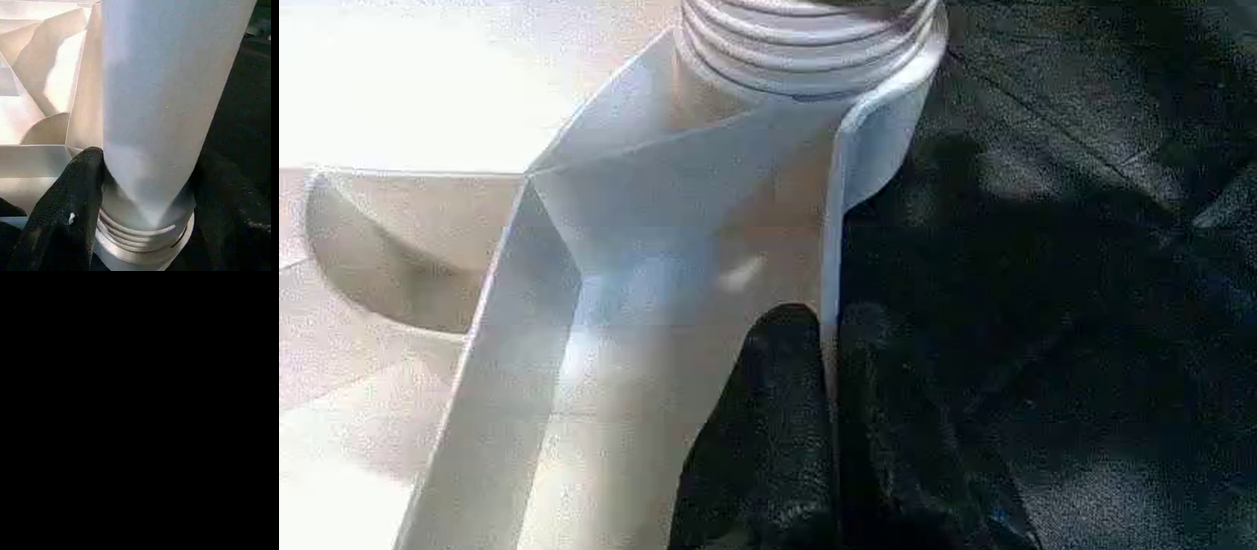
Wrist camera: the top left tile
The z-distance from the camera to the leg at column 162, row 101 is 5.9 cm.
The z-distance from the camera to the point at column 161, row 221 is 8.7 cm.
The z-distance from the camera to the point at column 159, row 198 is 8.1 cm.
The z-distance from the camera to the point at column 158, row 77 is 5.6 cm.
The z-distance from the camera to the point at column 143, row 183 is 7.6 cm.
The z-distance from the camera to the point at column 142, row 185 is 7.7 cm.
